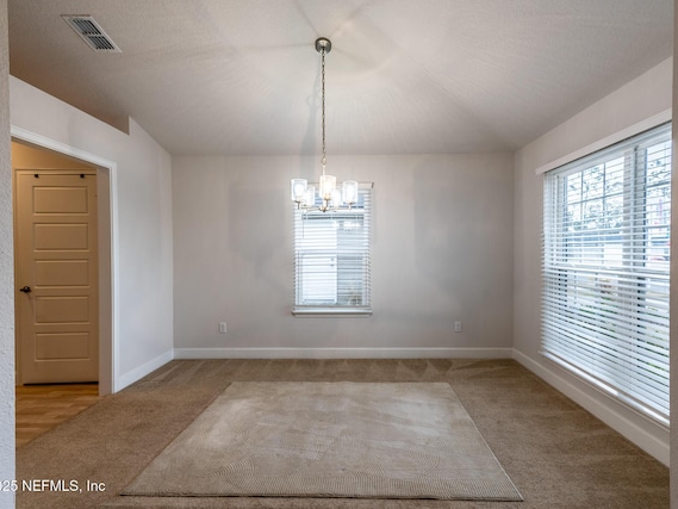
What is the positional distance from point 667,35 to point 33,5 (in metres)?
3.93

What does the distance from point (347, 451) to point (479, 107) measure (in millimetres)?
3120

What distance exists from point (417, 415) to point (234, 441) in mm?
1381

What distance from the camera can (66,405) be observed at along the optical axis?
126 inches

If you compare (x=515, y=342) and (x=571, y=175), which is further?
(x=515, y=342)

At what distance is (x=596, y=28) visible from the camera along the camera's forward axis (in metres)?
2.08

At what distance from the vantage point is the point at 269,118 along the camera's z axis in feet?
11.9

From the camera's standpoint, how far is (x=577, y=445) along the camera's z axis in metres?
2.31

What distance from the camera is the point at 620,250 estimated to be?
8.25 ft

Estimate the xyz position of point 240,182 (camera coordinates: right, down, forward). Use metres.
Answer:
(-1.19, -0.87, 4.36)

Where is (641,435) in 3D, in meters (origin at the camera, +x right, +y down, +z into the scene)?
(2.02, 1.21, 2.26)

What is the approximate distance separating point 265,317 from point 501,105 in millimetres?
3419

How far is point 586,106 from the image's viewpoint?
9.11 ft

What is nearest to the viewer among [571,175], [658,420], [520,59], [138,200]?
[658,420]

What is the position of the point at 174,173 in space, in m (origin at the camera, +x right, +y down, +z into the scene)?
(-1.99, -0.99, 4.40)

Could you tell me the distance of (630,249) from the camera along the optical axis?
241 cm

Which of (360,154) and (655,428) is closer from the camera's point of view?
(655,428)

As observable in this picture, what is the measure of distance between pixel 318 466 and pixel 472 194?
3.32 m

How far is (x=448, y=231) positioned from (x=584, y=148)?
1.67 metres

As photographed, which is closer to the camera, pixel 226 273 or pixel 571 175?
pixel 571 175

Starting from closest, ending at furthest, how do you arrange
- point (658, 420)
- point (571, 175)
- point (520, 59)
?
point (658, 420)
point (520, 59)
point (571, 175)

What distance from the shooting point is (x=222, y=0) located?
2333mm

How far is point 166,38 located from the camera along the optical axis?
2671 mm
